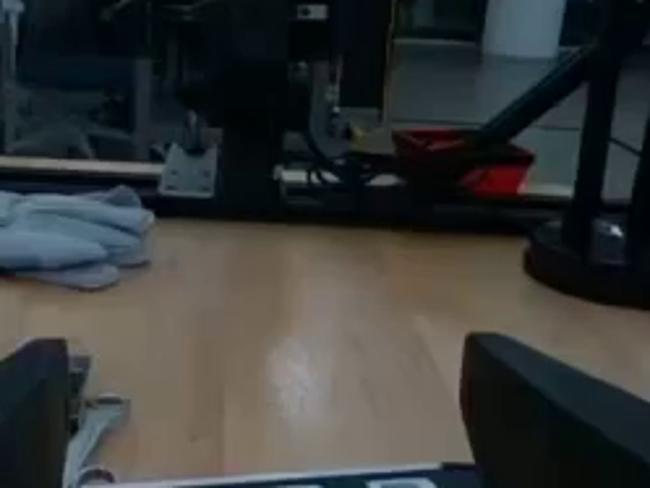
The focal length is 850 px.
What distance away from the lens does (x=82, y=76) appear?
352.5 centimetres

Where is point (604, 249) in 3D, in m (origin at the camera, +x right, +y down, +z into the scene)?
(0.210, 0.003, 0.689)

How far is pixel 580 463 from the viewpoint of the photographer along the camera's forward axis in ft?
0.28

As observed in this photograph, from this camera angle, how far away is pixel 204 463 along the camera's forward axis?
0.41 m

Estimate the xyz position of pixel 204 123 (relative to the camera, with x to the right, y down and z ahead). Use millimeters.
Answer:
(-112, -110, 768)

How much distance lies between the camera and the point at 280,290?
0.62 metres

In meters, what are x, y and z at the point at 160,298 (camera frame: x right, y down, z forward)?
(-0.118, 0.039, 0.591)

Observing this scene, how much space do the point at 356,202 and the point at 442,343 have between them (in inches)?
9.31

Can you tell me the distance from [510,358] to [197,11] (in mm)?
461

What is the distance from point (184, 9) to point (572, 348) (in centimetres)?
34.6

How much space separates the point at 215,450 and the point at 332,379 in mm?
105

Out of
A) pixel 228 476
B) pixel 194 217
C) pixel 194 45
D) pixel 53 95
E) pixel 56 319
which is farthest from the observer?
pixel 53 95

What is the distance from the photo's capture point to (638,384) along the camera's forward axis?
54.8 centimetres

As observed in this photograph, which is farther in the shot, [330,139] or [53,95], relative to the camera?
[53,95]

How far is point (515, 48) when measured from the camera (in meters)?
5.18

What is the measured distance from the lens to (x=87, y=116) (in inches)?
146.14

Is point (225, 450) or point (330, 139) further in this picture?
point (330, 139)

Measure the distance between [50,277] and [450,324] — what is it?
283mm

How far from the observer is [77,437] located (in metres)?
0.42

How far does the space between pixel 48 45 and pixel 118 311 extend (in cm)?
324.8

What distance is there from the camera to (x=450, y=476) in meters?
0.41

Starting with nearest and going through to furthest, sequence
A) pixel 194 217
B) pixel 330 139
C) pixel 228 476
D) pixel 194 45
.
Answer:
1. pixel 228 476
2. pixel 194 45
3. pixel 194 217
4. pixel 330 139

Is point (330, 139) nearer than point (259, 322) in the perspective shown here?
No
